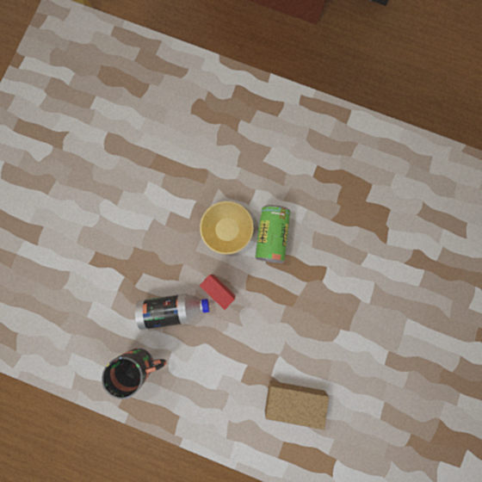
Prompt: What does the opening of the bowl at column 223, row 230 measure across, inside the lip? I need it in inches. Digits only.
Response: 4.5

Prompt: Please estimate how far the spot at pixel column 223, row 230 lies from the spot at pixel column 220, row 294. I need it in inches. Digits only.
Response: 6.7

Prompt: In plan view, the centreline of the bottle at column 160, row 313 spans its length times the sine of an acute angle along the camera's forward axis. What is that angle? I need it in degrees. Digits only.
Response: 8

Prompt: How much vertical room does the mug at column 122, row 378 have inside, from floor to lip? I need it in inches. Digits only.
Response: 3.6

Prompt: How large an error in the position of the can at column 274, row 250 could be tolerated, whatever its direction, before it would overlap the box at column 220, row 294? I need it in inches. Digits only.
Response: 3.6

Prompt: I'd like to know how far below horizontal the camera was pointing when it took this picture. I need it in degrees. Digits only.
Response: 84

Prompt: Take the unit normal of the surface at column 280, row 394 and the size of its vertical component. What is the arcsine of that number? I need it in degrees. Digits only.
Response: 90

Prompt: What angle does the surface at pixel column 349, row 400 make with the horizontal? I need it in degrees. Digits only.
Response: 0

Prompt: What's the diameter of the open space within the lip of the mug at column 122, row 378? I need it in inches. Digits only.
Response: 2.9

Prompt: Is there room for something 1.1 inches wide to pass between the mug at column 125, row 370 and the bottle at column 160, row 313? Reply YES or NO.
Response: YES.

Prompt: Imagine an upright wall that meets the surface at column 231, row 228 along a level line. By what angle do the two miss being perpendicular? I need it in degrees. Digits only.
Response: 0

